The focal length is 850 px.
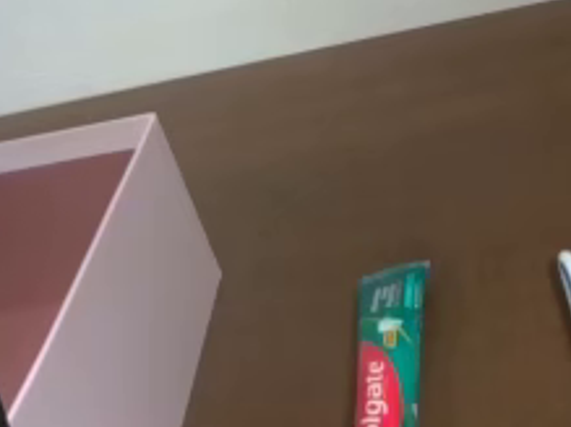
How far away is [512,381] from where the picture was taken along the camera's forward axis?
1.039 ft

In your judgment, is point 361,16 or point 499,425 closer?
point 499,425

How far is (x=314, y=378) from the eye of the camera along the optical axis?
0.35 metres

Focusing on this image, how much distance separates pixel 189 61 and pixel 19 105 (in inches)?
5.53

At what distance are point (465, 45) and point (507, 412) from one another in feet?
1.06

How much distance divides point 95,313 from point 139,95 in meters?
0.38

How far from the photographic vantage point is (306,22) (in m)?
0.62

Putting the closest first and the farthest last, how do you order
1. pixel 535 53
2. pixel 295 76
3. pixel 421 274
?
pixel 421 274 < pixel 535 53 < pixel 295 76

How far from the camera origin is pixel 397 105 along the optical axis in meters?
0.52

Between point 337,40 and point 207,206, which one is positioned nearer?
point 207,206

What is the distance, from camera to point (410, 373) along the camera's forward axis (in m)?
0.32

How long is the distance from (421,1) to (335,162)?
0.19 metres

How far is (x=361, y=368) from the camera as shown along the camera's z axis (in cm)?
32.5

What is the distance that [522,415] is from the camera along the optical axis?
0.30 meters

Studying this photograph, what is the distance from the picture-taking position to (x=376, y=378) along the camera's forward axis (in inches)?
12.39

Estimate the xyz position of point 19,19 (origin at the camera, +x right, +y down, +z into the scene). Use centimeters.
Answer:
(-19.2, -14.4, 64.4)

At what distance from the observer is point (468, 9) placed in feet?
1.97

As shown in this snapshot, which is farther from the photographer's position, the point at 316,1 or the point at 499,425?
the point at 316,1

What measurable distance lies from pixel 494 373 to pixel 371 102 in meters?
0.25

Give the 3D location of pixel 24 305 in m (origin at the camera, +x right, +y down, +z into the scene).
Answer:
(-0.125, 0.044, 0.448)

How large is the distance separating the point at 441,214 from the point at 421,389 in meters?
0.11

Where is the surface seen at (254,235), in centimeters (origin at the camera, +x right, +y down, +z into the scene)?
(-1.4, 1.0, 44.8)

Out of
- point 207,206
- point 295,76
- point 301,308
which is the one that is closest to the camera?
point 301,308
